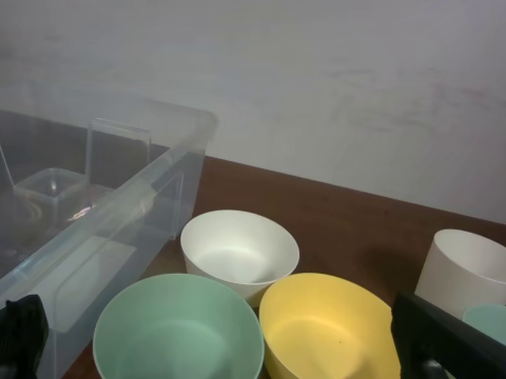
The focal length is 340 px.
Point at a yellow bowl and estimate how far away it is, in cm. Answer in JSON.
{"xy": [325, 317], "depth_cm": 32.0}
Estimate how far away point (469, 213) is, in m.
0.555
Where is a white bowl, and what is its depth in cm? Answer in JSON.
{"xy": [240, 248], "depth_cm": 40.4}
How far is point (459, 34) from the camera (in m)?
0.463
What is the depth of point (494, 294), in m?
0.290
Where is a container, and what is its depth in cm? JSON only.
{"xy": [46, 215], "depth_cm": 42.1}
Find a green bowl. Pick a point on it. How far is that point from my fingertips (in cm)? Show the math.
Where the fingertips would meet: at (210, 313), depth ≈ 9.5 cm
Green bowl: at (177, 331), depth ≈ 29.4 cm
Ahead = object depth - fingertip depth = 29.4 - 9.5 = 19.9 cm
Right of the fingertips ≈ -2.8 cm
Down from the fingertips ≈ 8.8 cm
Distance = sqrt(ahead^2 + right^2 + down^2) = sqrt(19.9^2 + (-2.8)^2 + 8.8^2) = 21.9 cm
